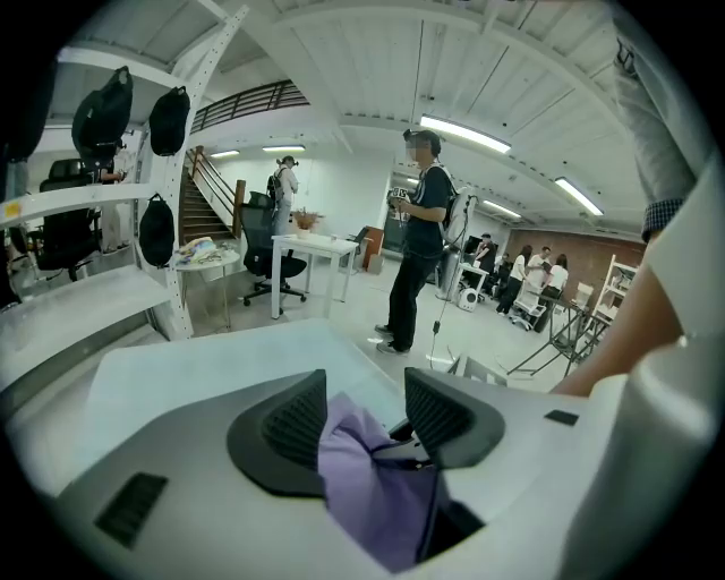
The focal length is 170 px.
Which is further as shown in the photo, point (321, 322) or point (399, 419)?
point (321, 322)

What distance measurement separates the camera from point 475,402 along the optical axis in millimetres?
62

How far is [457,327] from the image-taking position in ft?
6.97

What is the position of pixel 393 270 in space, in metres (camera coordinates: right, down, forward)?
(0.822, -0.505, 4.533)

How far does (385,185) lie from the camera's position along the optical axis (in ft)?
11.70

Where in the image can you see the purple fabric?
(364,476)

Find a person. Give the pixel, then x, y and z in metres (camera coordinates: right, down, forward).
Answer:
(420, 225), at (0.370, -0.405, 1.027)

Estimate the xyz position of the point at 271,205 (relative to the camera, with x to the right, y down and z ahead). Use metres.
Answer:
(-1.022, -0.928, 1.652)

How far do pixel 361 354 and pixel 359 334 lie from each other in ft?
3.94

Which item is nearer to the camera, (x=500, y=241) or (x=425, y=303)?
(x=425, y=303)

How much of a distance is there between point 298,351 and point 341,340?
123 mm

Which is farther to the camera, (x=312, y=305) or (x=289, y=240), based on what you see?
(x=312, y=305)

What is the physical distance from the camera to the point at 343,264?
373.4 cm

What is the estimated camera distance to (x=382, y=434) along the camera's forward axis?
0.21m

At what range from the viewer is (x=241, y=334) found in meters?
0.37

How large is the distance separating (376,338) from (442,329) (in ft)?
3.22

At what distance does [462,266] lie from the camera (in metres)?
3.00

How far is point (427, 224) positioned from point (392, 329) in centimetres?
93.3

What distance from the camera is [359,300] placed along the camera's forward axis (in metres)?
2.31
